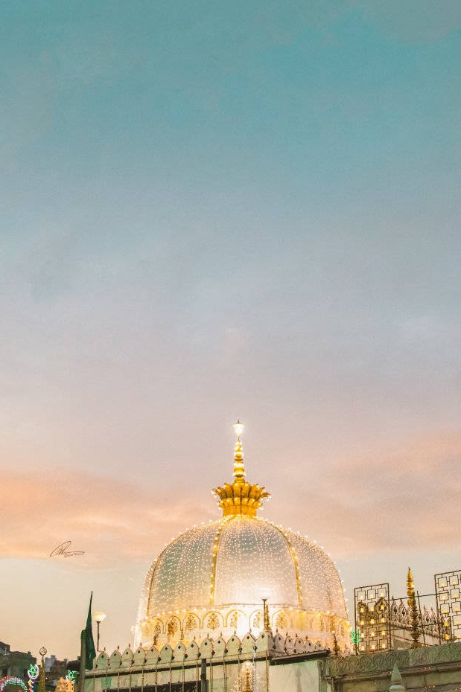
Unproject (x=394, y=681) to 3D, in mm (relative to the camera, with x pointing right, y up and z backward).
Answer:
(4242, -8723, -22160)

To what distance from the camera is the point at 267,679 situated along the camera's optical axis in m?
29.8

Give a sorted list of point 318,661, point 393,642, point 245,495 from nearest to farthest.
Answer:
1. point 318,661
2. point 393,642
3. point 245,495

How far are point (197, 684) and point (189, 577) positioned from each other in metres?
6.45

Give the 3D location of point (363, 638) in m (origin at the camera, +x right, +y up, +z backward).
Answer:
(4.66, -10.29, -30.09)

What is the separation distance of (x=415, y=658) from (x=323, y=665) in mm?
3745

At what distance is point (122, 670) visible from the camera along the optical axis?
1312 inches

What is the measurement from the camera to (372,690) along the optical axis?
88.4 feet

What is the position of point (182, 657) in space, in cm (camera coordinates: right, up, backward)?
(-181, -1167, -3202)

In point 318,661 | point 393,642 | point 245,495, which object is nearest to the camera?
point 318,661

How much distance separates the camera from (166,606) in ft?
120

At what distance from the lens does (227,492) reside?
139 feet

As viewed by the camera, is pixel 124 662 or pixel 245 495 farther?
pixel 245 495

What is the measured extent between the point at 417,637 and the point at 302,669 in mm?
4073

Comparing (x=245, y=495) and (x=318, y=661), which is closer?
(x=318, y=661)

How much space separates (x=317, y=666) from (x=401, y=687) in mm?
7650

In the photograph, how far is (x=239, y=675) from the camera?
29995 mm

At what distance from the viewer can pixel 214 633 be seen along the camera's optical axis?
34.4 metres

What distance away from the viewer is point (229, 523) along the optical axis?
4003cm

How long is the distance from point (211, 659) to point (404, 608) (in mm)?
7899

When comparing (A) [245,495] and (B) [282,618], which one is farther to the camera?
(A) [245,495]

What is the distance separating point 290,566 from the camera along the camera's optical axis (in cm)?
3713

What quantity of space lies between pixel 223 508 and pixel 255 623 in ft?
28.3
